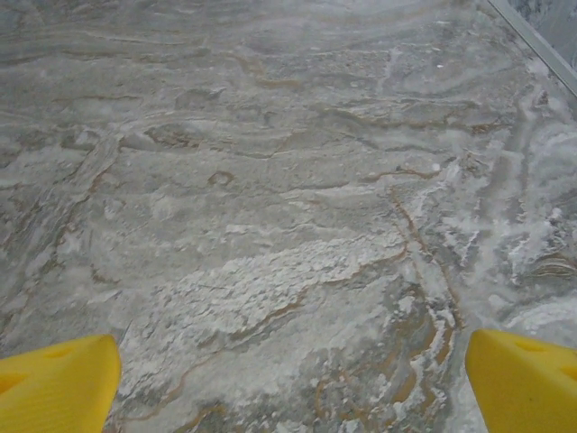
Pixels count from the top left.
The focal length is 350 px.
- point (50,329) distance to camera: 16 centimeters
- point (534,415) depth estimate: 7 centimeters
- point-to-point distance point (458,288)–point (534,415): 10 centimeters
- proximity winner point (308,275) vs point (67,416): point (67,416)
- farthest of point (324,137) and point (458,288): point (324,137)
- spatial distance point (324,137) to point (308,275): 9 centimeters
